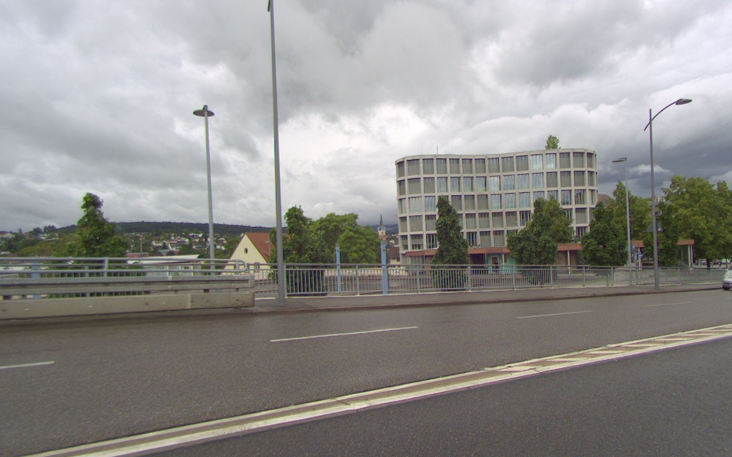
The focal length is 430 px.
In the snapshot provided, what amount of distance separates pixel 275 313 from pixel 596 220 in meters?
19.6

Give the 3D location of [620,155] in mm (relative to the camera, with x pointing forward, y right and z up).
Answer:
(25567, 15510, 4298)

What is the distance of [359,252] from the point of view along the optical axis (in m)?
57.0

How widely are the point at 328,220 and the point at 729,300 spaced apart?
51329 millimetres

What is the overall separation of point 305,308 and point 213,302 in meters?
2.18

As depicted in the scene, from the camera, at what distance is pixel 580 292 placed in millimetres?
16451

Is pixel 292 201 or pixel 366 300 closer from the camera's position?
pixel 366 300

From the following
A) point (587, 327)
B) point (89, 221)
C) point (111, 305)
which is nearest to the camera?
point (587, 327)

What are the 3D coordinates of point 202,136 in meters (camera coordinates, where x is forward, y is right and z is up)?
(13.69, -5.08, 2.76)

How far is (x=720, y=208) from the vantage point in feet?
159

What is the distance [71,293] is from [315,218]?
4930 cm

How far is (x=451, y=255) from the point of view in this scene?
675 inches

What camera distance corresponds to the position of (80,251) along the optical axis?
36.7ft

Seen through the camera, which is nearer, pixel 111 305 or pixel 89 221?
pixel 111 305

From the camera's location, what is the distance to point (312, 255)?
14.2m

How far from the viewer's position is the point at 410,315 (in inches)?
388

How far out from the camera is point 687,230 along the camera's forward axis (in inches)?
1866

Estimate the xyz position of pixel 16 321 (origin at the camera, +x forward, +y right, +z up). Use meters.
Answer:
(8.26, -6.54, -1.69)

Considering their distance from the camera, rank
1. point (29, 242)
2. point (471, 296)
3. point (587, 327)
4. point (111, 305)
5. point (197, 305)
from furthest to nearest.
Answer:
point (29, 242), point (471, 296), point (197, 305), point (111, 305), point (587, 327)

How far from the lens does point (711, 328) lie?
301 inches

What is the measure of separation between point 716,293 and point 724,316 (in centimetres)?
885

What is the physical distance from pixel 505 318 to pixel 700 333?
11.6 feet

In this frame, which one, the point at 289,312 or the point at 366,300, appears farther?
the point at 366,300
